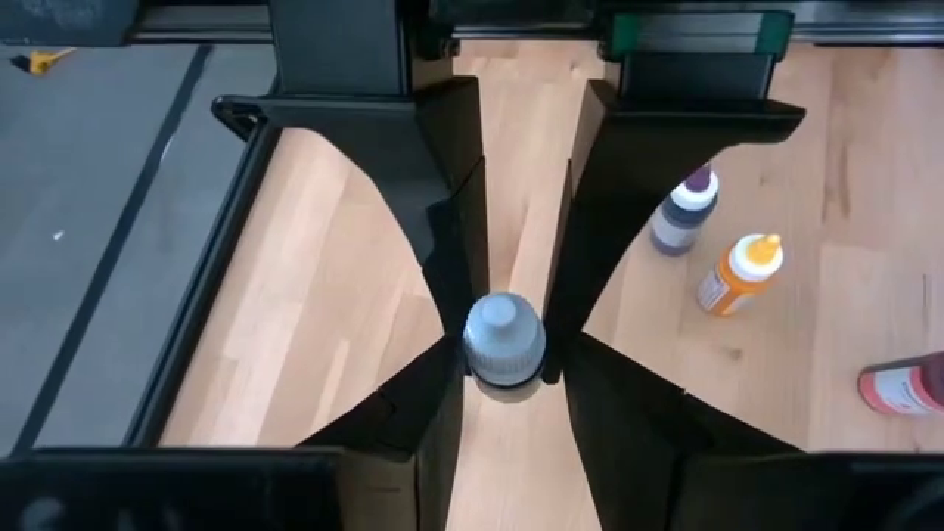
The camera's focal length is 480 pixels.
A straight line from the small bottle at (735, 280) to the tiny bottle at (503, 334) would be 10 in long.
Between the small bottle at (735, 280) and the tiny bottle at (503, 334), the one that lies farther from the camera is the small bottle.
